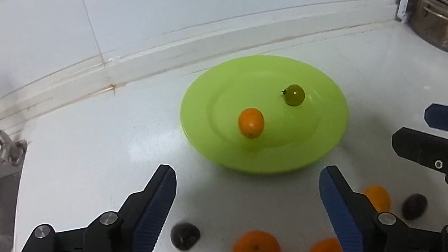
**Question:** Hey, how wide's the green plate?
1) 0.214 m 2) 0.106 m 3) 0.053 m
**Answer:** 1)

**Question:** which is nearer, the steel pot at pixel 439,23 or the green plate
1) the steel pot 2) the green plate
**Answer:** 2)

